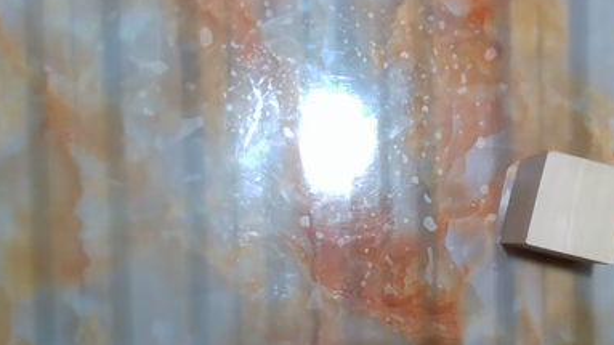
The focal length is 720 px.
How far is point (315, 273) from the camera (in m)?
0.43
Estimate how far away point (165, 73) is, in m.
0.43
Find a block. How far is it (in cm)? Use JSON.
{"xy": [565, 220], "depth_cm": 37.8}
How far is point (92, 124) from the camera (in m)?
0.43
